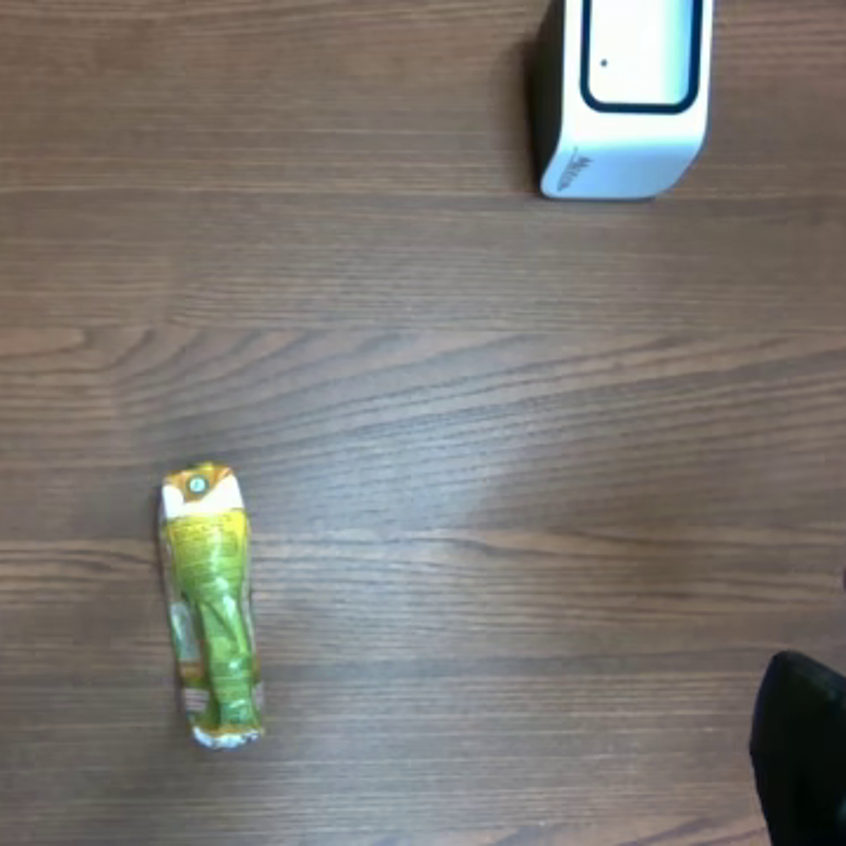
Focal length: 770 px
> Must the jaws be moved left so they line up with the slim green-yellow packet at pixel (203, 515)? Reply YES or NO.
YES.
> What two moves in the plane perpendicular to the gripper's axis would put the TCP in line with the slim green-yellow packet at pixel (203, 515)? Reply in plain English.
The alignment correction needed for the slim green-yellow packet at pixel (203, 515) in the tool frame is 0.067 meters to the left and 0.134 meters down.
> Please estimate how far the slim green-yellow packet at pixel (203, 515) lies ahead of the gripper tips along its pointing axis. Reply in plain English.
The along-axis distance from the fingertips to the slim green-yellow packet at pixel (203, 515) works out to 0.248 meters.
